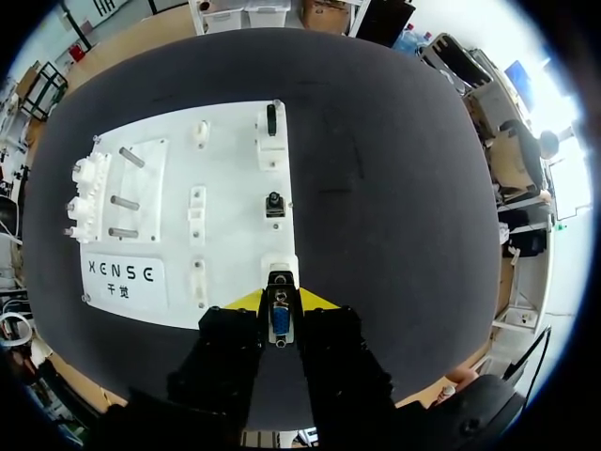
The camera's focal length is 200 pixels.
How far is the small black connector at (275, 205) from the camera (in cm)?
17.6
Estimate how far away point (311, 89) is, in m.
0.226
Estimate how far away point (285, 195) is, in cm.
19.3
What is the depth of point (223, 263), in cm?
18.0
